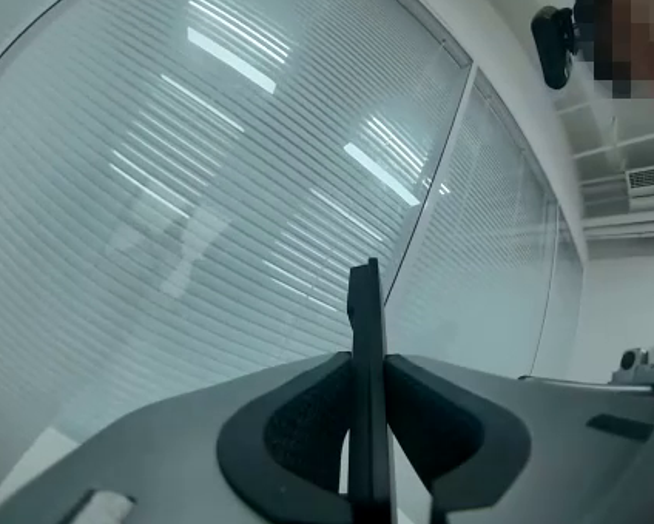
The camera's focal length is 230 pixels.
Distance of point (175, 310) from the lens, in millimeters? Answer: 375 mm
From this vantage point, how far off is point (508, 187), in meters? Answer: 0.792 m
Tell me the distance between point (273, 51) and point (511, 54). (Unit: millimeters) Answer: 1676 mm
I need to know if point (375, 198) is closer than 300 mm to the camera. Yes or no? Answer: no
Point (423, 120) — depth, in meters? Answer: 0.592 m
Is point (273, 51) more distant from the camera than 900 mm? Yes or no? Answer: no
